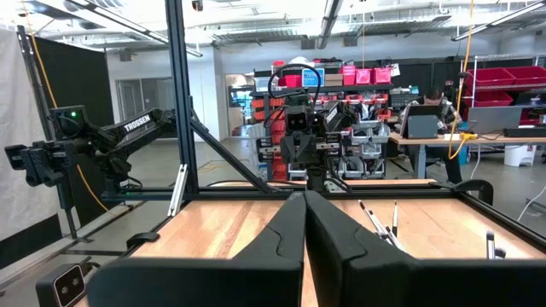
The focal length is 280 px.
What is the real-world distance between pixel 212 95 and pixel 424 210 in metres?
4.572

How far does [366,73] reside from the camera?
216.7 cm

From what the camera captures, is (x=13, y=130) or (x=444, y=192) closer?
(x=444, y=192)

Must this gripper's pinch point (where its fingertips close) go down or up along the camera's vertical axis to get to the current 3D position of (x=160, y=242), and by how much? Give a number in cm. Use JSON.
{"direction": "down", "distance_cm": 16.1}

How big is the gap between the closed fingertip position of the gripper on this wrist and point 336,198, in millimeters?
666

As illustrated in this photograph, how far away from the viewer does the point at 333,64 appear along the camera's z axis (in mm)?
2239

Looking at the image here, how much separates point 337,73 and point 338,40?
2957mm

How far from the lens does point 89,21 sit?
13.912 ft

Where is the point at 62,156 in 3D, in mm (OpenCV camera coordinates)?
(-453, 6, 585)

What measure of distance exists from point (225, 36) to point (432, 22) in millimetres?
3397

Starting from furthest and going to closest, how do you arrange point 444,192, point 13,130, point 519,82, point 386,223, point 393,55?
point 393,55, point 519,82, point 13,130, point 444,192, point 386,223

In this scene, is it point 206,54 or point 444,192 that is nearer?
point 444,192

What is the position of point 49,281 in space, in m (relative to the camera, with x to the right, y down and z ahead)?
(-0.297, 0.167, 0.360)

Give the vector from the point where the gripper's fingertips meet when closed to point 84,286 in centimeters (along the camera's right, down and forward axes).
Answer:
(-29.4, 17.9, 29.9)

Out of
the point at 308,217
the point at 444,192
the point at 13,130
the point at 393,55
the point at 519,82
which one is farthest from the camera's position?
the point at 393,55

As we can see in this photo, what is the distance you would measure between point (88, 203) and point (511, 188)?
170.95 inches

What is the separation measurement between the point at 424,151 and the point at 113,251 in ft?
8.667

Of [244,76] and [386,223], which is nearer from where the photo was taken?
[386,223]

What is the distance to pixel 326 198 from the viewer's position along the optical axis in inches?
29.66

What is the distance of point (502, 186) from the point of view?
2.954 meters

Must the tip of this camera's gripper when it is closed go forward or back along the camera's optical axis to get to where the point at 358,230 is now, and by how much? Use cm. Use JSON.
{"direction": "back", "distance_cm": 3.6}

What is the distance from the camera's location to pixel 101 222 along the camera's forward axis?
278.5 cm

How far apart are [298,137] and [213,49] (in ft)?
15.530

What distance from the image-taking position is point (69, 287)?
38.4 centimetres

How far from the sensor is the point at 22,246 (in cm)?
208.8

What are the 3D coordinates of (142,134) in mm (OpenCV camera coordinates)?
(-372, -54, 768)

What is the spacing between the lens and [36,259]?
6.980 feet
